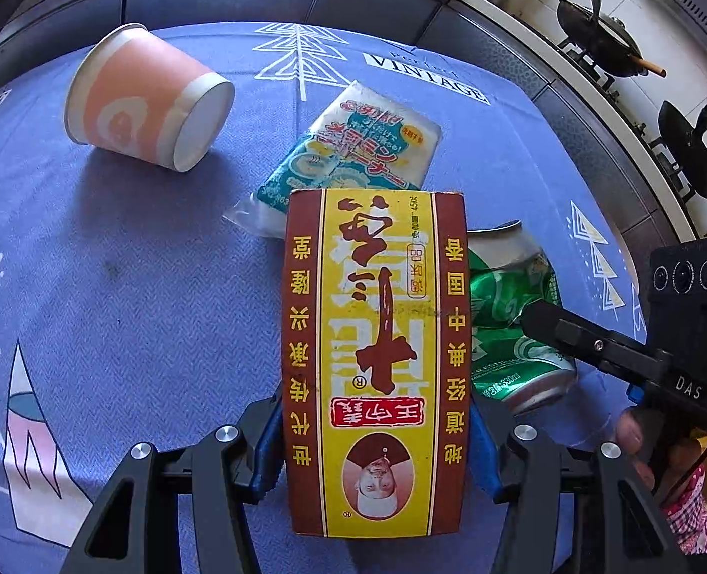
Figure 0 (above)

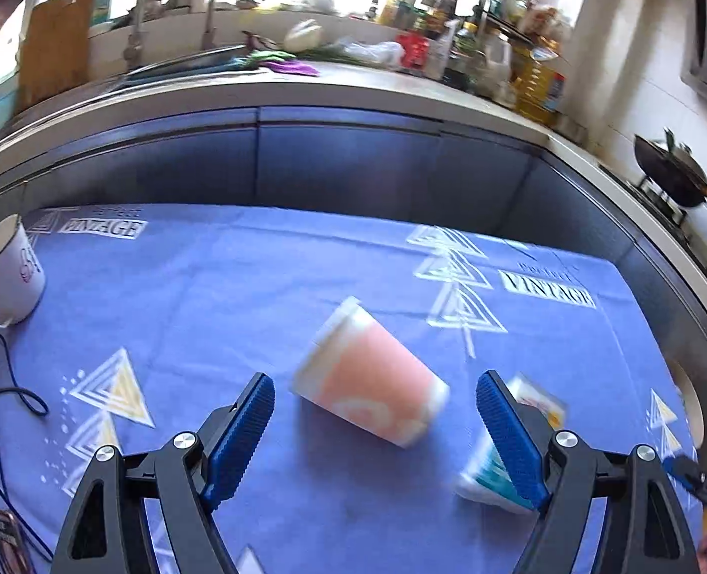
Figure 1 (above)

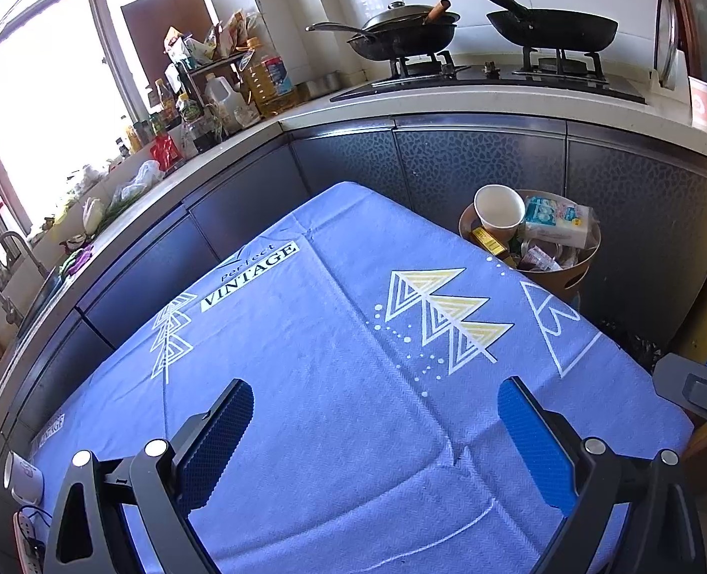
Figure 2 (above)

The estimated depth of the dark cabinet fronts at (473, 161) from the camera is 544 mm.
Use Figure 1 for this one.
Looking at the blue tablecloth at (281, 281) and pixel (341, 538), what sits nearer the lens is pixel (341, 538).
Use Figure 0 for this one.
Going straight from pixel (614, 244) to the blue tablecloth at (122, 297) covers 470 mm.
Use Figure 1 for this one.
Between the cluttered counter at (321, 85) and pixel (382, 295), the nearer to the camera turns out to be pixel (382, 295).
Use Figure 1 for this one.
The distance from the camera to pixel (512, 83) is 770 mm.
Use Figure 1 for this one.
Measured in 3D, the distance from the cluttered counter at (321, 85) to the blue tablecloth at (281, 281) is 347 mm.
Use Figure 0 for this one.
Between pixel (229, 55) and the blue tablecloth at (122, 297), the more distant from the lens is pixel (229, 55).
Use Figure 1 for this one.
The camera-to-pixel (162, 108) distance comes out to 338 mm.
